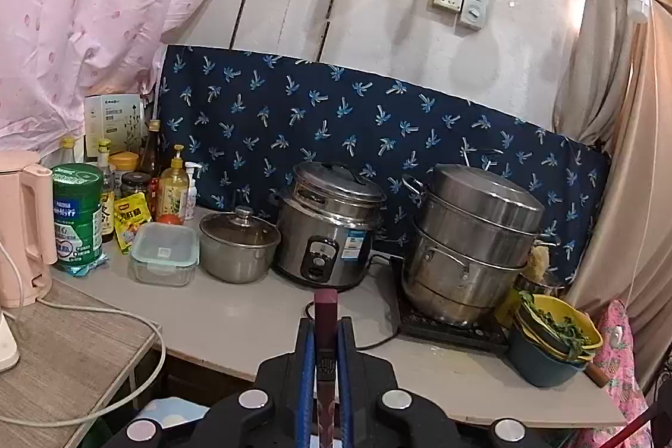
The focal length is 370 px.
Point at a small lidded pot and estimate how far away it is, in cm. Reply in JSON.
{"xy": [238, 243], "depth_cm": 76.6}
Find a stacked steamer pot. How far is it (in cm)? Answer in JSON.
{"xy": [473, 246], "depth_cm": 69.1}
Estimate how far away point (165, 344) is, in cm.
56.0
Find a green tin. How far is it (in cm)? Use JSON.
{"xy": [78, 219], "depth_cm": 59.2}
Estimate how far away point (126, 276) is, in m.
0.698
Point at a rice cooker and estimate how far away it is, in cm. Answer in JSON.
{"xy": [327, 228], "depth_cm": 79.6}
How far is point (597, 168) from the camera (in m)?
0.925
